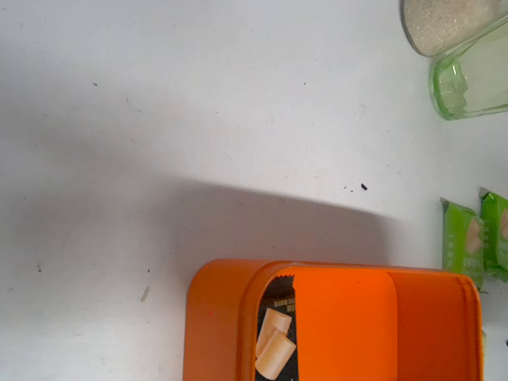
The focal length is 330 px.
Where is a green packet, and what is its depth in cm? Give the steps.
Position in the image: (499, 211)
Opposite edges: (498, 195), (498, 278)
Size in the image = 278 − 195 = 83 px
Physical size ≈ 7.8 cm
Distance = focal length × physical size / size in the image = 330 × 7.8 / 83 = 31.0 cm
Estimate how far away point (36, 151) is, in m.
0.15
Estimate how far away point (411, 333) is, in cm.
25.2
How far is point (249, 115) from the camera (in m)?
0.21
